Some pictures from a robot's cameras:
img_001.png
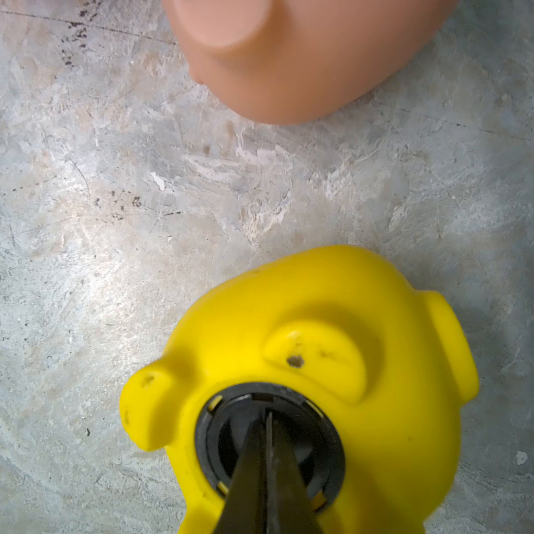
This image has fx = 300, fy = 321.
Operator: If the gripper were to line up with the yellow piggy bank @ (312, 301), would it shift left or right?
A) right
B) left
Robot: A
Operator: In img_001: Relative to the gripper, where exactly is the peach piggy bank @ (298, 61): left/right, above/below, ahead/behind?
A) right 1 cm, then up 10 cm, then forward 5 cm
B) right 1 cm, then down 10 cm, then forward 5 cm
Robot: A
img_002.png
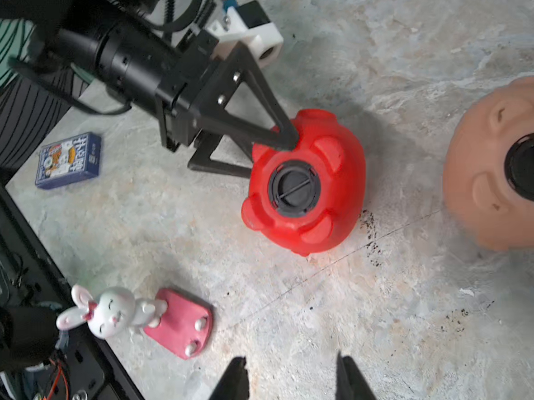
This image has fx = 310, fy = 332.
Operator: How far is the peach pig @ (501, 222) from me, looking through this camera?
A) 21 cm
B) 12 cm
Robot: A
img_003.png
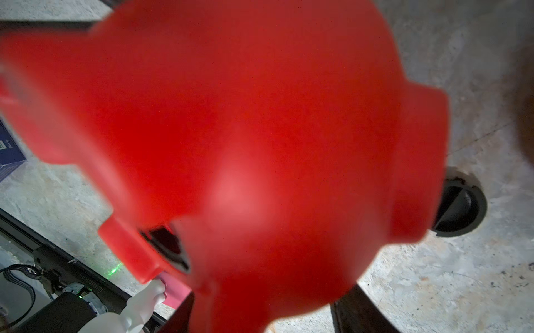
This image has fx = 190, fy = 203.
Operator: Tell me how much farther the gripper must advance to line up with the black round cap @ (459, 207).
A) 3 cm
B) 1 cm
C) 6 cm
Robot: A
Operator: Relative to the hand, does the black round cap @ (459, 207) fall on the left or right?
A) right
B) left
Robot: A
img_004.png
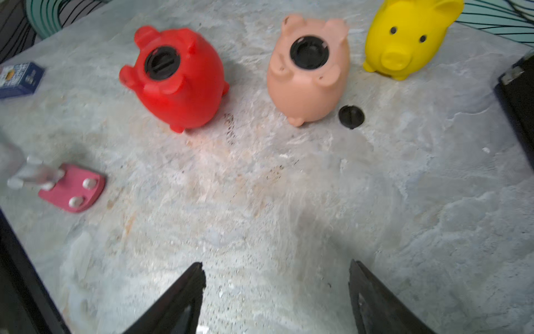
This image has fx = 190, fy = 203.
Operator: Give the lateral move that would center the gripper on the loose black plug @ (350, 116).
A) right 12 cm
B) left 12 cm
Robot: A
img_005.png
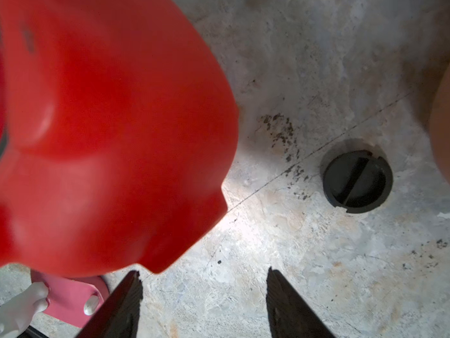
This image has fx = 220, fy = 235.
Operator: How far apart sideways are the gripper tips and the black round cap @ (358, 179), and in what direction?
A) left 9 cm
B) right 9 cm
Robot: B
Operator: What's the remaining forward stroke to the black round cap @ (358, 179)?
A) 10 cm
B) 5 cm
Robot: B
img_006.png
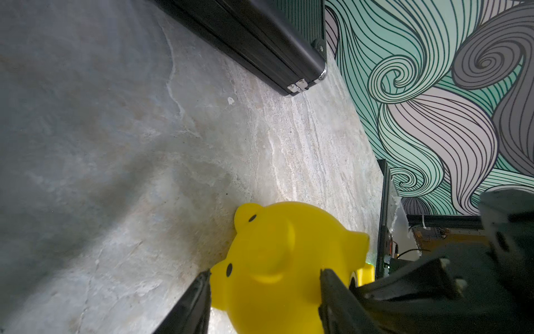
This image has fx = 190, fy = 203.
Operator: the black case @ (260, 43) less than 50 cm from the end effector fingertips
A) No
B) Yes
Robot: B
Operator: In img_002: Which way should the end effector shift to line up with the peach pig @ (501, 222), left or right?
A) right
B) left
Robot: A
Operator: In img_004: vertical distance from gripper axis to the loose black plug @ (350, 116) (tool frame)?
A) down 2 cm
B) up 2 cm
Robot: B
